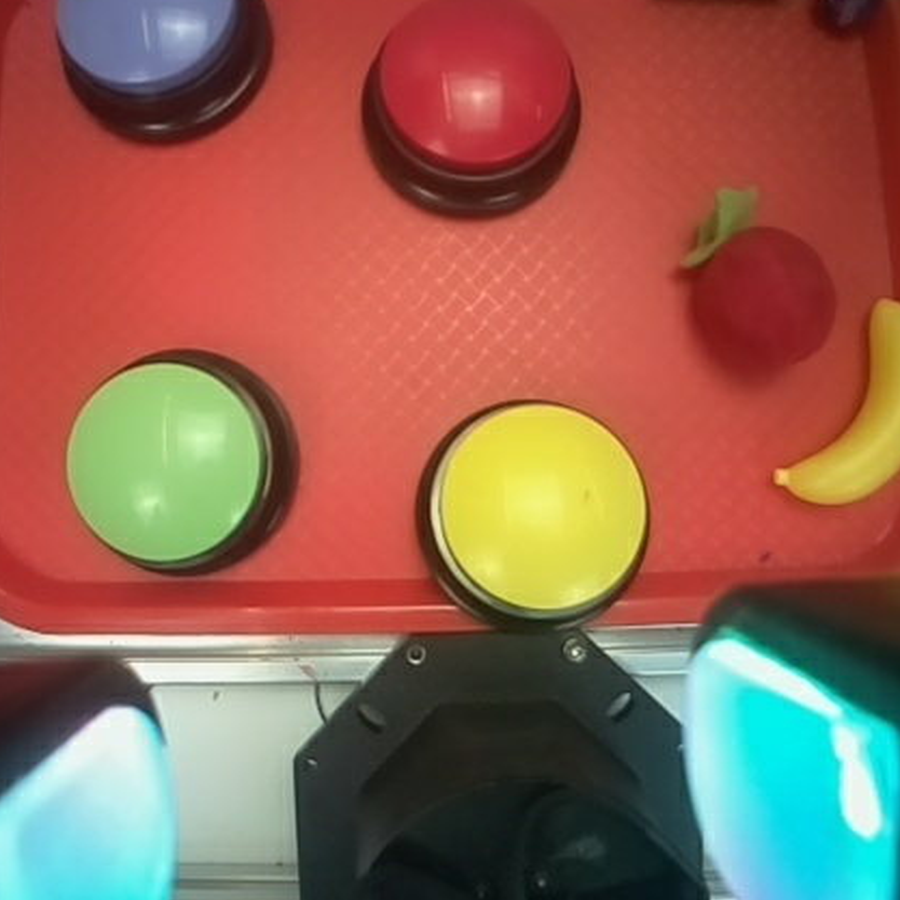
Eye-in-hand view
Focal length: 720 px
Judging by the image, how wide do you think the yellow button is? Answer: 0.075m
